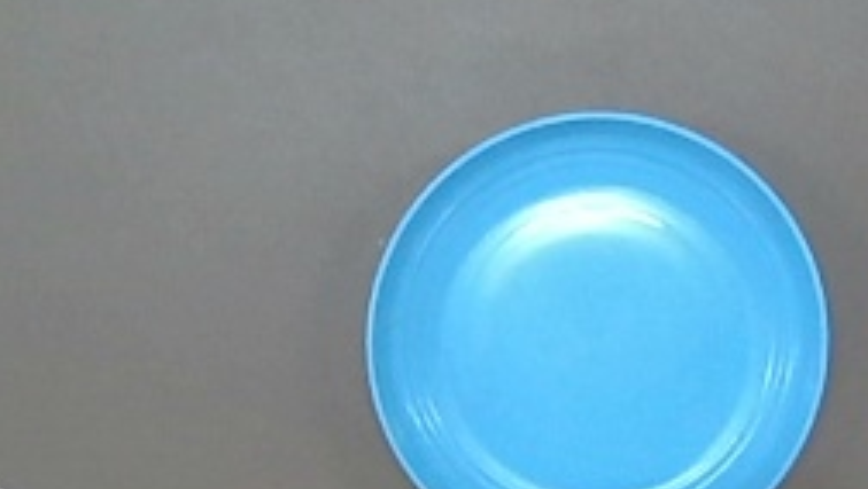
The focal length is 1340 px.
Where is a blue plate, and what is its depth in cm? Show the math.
Pixel: (597, 342)
Endpoints: (366, 344), (828, 344)
Span in pixels = 828 - 366 = 462 px
Physical span ≈ 19.7 cm
Distance = focal length · physical span / span in pixels = 1340 · 19.7 / 462 = 57.1 cm
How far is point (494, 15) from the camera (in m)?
0.57
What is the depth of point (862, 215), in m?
0.59
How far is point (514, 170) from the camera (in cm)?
57.0
